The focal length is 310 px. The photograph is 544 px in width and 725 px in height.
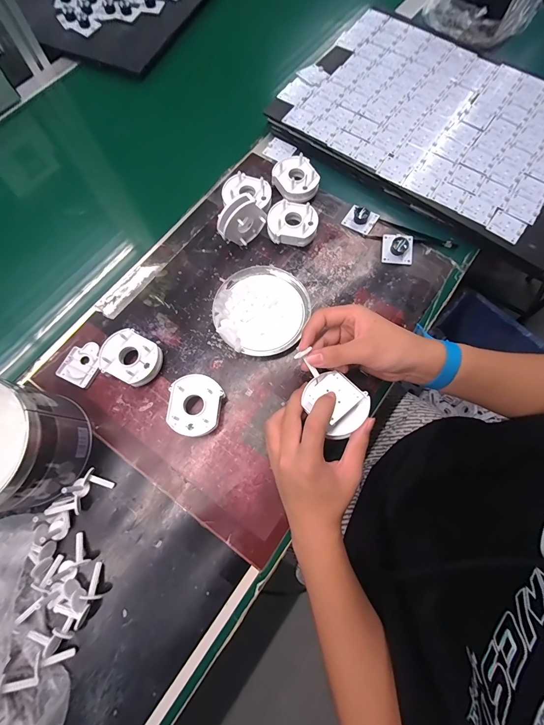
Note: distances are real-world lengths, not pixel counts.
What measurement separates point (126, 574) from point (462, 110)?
81.0cm

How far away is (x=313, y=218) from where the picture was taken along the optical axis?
0.431 metres

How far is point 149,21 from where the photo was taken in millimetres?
603

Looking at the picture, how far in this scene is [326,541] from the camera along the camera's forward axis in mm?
301

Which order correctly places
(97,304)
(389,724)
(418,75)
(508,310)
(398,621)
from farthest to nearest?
(508,310) > (418,75) > (97,304) > (398,621) > (389,724)

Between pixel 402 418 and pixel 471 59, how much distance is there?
63.8 centimetres

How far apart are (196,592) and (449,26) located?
0.999 m

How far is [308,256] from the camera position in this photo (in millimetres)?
447

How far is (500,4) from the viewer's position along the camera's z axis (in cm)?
55.0

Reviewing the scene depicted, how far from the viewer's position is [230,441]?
0.373 metres

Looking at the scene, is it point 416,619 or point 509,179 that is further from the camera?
point 509,179

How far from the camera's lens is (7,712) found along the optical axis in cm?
28.8

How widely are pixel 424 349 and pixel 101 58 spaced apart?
0.769 m

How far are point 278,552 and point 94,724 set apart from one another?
8.93 inches

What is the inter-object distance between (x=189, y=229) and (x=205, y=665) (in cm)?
53.0

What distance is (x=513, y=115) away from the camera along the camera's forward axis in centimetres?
49.7

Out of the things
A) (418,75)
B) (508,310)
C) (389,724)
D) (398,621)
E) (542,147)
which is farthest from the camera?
(508,310)

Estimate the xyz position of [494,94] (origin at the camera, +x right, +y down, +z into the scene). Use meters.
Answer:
(0.368, -0.445, 0.509)

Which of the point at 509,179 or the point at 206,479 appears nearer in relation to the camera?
the point at 206,479

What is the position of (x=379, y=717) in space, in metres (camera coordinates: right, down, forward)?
(0.097, 0.320, 0.277)

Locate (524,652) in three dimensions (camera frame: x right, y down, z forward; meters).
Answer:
(0.169, 0.195, 0.206)

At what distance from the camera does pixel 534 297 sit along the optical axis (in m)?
1.010

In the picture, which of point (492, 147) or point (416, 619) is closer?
point (416, 619)
